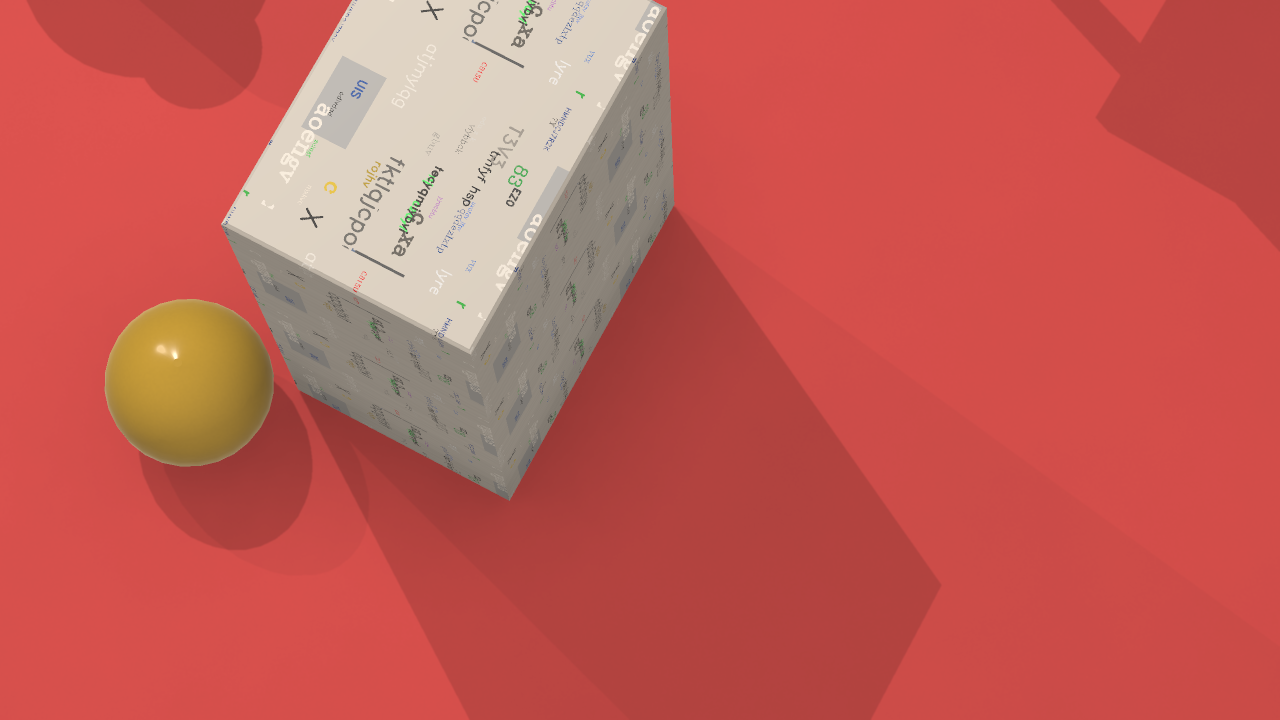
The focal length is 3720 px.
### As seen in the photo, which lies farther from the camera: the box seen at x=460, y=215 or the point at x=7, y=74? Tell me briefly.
The point at x=7, y=74 is further away.

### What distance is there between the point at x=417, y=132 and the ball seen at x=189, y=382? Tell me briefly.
Just about 5.3 inches.

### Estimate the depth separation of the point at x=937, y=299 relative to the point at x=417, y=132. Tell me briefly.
Something like 6.0 inches.

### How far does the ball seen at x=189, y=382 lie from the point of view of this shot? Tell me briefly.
That's 36.5 inches.

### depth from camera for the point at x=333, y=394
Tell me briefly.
Close to 37.3 inches.

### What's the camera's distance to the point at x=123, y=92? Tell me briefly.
I'd say 38.9 inches.

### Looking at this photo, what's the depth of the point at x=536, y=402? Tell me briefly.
Approximately 36.3 inches.

